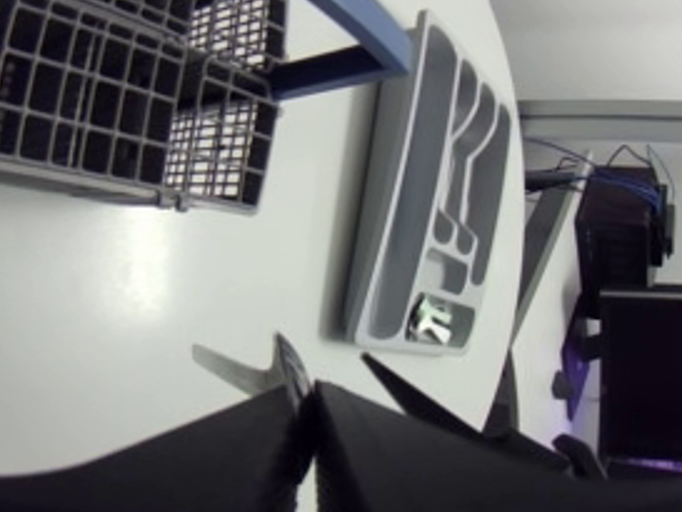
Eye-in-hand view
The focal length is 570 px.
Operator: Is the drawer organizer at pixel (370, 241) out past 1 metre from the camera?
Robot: No
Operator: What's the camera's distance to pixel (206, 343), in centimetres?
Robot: The depth of pixel (206, 343) is 43 centimetres.
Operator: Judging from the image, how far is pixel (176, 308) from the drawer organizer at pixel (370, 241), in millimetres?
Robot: distance from pixel (176, 308) to the drawer organizer at pixel (370, 241) is roughly 226 millimetres
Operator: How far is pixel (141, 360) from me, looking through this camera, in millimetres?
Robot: The estimated depth of pixel (141, 360) from the camera is 379 millimetres.
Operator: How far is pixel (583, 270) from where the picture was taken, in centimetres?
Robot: The estimated depth of pixel (583, 270) from the camera is 143 centimetres.
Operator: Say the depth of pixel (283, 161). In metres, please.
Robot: From the viewpoint of this photo, pixel (283, 161) is 0.48 metres away.
